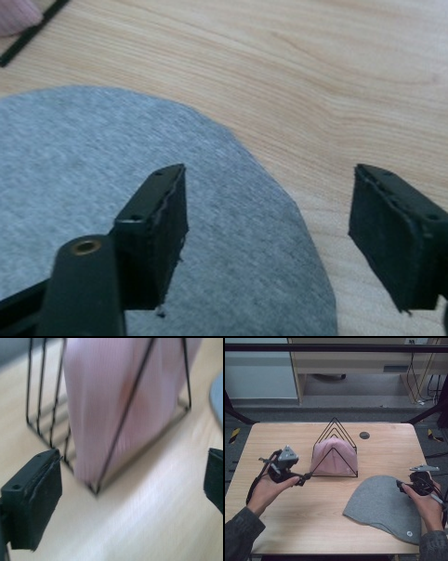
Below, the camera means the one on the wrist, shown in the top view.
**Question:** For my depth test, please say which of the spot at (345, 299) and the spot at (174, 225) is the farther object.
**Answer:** Probably the spot at (345, 299).

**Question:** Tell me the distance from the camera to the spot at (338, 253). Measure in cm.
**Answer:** Estimated at 12.9 centimeters.

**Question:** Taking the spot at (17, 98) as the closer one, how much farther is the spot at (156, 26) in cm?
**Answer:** Looks like 2.8 centimeters.

